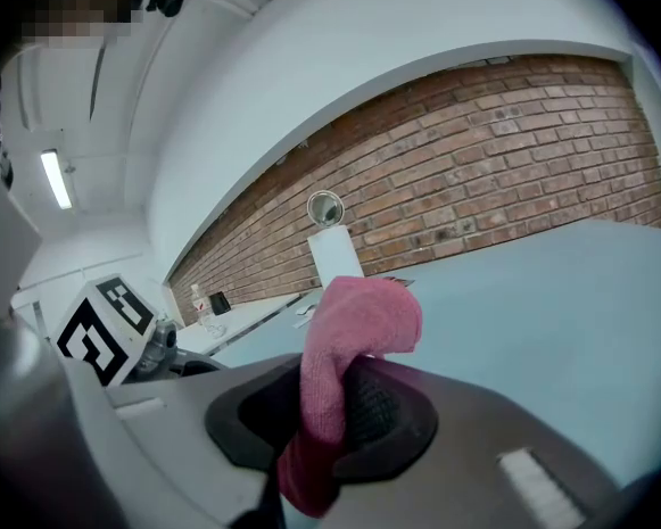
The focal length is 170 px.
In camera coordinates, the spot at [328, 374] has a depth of eight centimetres.
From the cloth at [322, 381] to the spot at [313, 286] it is eighty-two centimetres.
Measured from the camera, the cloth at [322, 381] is seven centimetres away.
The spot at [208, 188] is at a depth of ninety-seven centimetres.
